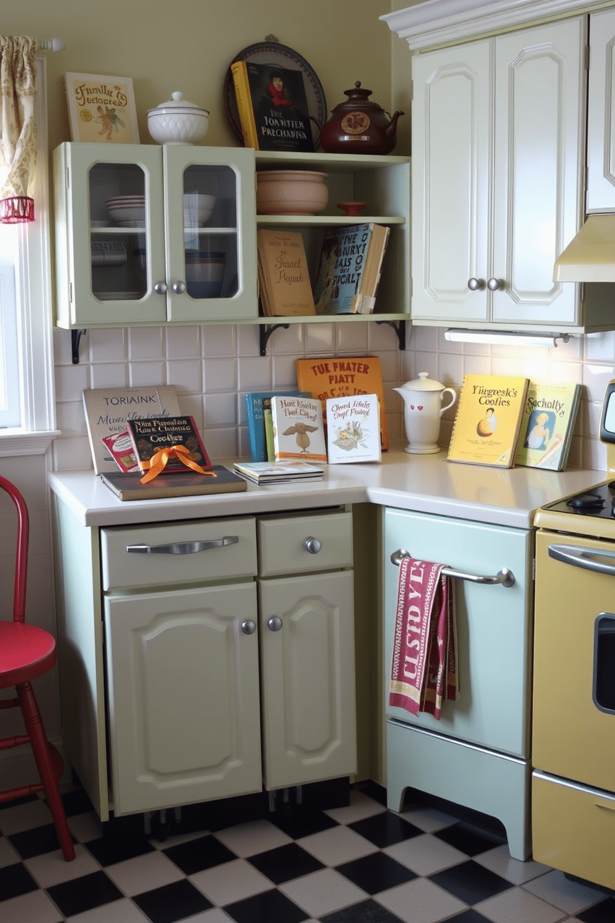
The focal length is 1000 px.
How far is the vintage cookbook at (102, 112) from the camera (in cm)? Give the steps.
Opposite edges: (68, 109), (136, 109)
Physical span ≈ 18.4 cm
Apparent span = 136 − 68 = 68 px
Depth = focal length × physical span / apparent span = 1000 × 18.4 / 68 = 270.6 cm
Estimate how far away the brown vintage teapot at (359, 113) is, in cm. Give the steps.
Opposite edges: (315, 120), (397, 120)
Physical span ≈ 23.6 cm
Apparent span = 397 − 315 = 82 px
Depth = focal length × physical span / apparent span = 1000 × 23.6 / 82 = 287.8 cm
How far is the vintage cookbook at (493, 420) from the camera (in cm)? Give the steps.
Opposite edges: (496, 375), (479, 464)
Physical span ≈ 25.9 cm
Apparent span = √((496 − 479)² + (464 − 375)²) = 91 px
Depth = focal length × physical span / apparent span = 1000 × 25.9 / 91 = 284.6 cm
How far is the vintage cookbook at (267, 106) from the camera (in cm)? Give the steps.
Opposite edges: (270, 65), (270, 150)
Physical span ≈ 24.5 cm
Apparent span = 150 − 65 = 85 px
Depth = focal length × physical span / apparent span = 1000 × 24.5 / 85 = 288.2 cm
